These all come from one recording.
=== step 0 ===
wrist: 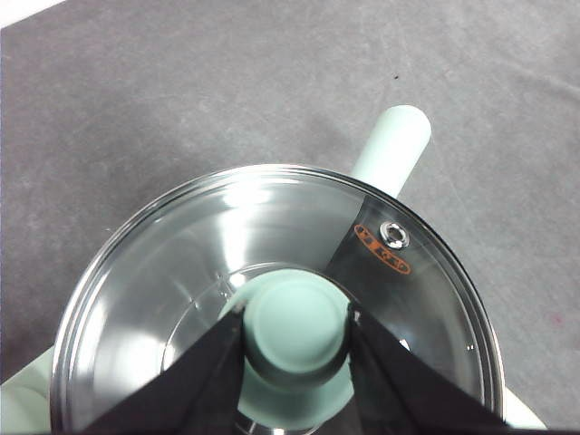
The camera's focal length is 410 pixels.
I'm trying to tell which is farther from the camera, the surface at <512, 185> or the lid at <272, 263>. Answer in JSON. {"value": "surface at <512, 185>"}
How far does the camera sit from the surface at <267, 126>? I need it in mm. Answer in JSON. {"value_mm": 371}
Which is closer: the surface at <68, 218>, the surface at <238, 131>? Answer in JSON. {"value": "surface at <68, 218>"}
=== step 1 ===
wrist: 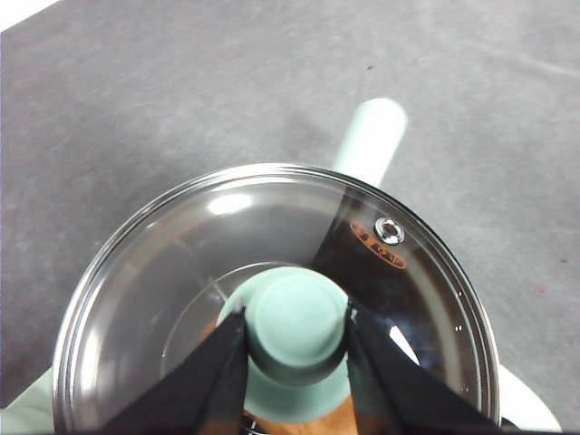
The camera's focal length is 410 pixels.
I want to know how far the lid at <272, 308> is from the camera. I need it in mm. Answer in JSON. {"value_mm": 113}
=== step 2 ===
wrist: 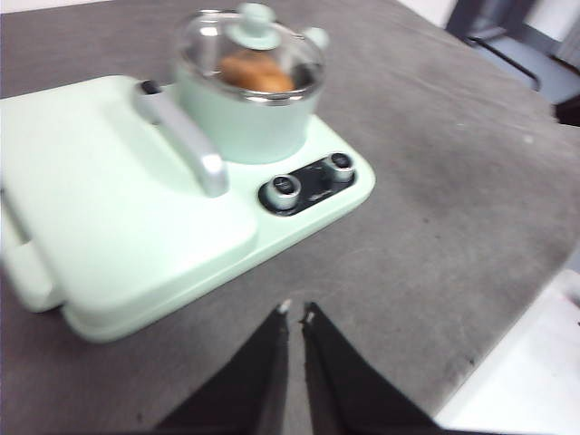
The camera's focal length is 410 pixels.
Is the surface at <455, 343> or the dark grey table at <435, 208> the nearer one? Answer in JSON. {"value": "surface at <455, 343>"}
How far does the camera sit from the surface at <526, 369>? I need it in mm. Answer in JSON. {"value_mm": 436}
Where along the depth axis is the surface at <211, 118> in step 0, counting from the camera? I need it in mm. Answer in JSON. {"value_mm": 369}
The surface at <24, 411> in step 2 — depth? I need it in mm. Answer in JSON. {"value_mm": 314}
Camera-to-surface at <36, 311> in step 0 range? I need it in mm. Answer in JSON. {"value_mm": 284}
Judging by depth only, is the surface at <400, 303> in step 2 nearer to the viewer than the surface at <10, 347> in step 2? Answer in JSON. {"value": false}
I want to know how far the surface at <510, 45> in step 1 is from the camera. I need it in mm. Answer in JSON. {"value_mm": 451}
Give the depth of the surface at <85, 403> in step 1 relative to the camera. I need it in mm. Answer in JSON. {"value_mm": 149}
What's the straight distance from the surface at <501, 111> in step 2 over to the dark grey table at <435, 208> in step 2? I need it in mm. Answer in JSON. {"value_mm": 328}
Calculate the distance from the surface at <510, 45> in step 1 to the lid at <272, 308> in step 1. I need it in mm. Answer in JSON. {"value_mm": 467}
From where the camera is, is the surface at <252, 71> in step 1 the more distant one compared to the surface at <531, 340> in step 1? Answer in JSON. {"value": true}
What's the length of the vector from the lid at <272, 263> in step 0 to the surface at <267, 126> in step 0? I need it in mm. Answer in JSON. {"value_mm": 214}
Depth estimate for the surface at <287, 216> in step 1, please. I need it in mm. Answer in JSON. {"value_mm": 195}
